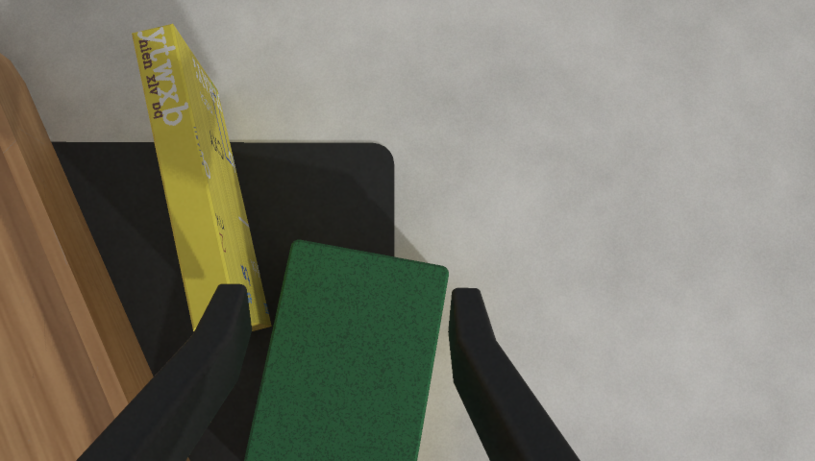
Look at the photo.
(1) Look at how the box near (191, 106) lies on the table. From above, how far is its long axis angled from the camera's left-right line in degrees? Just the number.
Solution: 75
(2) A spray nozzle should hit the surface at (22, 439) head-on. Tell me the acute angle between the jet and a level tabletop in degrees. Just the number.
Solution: 90
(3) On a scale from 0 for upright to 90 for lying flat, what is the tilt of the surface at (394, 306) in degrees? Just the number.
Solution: 90
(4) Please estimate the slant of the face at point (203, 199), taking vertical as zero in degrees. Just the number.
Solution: 88
